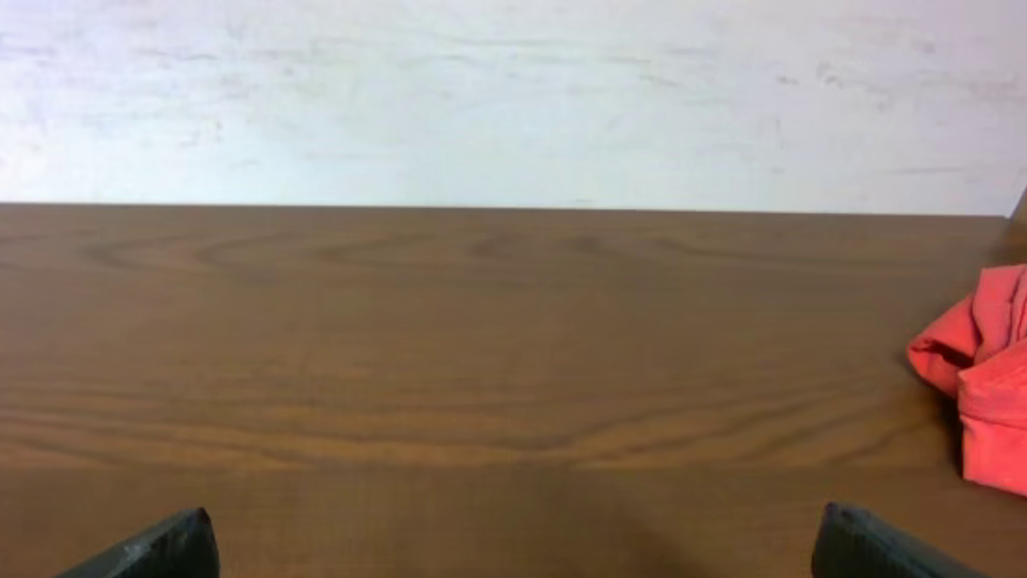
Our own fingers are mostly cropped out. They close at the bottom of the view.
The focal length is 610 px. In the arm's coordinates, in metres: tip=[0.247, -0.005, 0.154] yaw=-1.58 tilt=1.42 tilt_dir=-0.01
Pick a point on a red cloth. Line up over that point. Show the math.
Red cloth: pixel (1022, 375)
Spot straight below the gripper: below the image
Gap right in the image ≈ 0.265 m
Gap up in the image ≈ 0.192 m
Image right, in the arm's axes = (cos(yaw), sin(yaw)) = (cos(-1.58), sin(-1.58)) = (-0.009, -1.000)
Image up, in the arm's axes = (-sin(yaw), cos(yaw)) = (1.000, -0.009)
Move = gap right * image right + gap up * image up = 0.265 * (-0.009, -1.000) + 0.192 * (1.000, -0.009) = (0.190, -0.267) m
Goal = tip + move = (0.247, -0.005) + (0.190, -0.267) = (0.437, -0.272) m
Distance to move = sqrt(0.190^2 + (-0.267)^2) = 0.328 m
Already lined up (within 0.02 m)? 0.328 >= 0.02, so no
